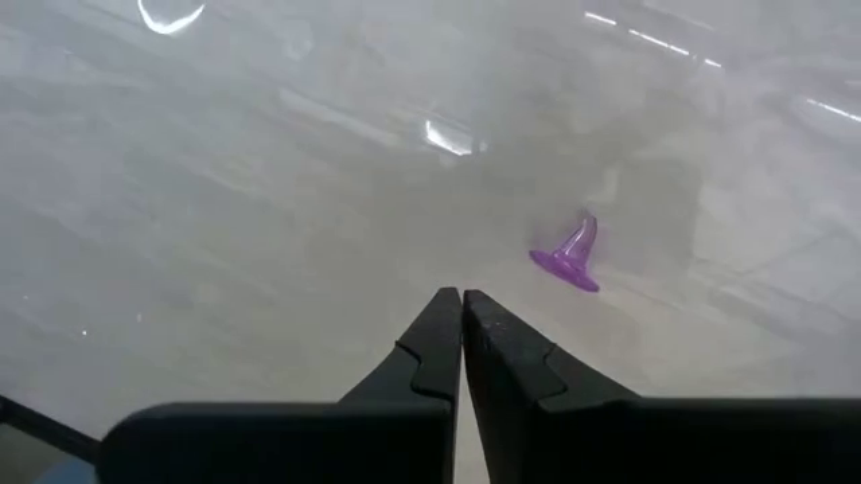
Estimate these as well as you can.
### From the wrist camera, does the purple witch-hat trinket seen at (572, 256) show up left or right of the gripper?
right

### Would the gripper still be short of the purple witch-hat trinket seen at (572, 256) after advancing 4.6 centimetres in the direction it points? Answer yes or no.
No.

